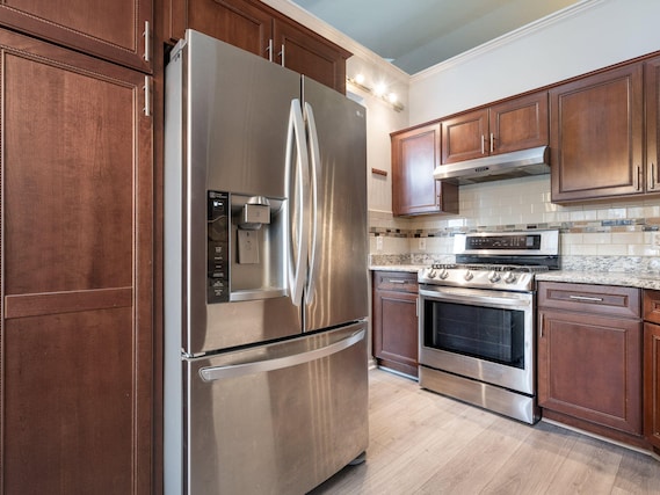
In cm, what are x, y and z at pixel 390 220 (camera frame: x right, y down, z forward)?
(58, -26, 358)

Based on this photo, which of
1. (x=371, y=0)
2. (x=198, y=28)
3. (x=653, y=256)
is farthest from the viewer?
(x=371, y=0)

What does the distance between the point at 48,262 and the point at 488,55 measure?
361 centimetres

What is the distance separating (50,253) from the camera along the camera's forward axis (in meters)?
1.15

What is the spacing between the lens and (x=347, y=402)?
1727 mm

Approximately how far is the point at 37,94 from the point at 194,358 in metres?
1.00

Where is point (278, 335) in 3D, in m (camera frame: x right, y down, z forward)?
(-0.20, 0.35, 1.44)

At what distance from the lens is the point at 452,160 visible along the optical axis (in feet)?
10.3

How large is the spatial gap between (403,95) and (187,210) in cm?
316

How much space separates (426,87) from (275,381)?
11.0ft

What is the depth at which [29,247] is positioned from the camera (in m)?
1.12

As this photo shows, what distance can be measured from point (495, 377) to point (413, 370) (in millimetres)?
720

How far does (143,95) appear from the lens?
1337 millimetres

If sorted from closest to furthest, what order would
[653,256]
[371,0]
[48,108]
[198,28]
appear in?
[48,108] → [198,28] → [653,256] → [371,0]

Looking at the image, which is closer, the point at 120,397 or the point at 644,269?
the point at 120,397

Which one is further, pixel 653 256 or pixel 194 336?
pixel 653 256

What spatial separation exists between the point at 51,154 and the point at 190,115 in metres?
0.46

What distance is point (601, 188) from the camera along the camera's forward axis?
2440 mm

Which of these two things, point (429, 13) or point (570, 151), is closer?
point (570, 151)

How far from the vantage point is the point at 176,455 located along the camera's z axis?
4.19 feet

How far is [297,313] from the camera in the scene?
4.93 ft

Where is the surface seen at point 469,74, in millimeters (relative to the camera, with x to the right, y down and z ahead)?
(1278, -1593, 3409)

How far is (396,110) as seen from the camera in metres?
3.70
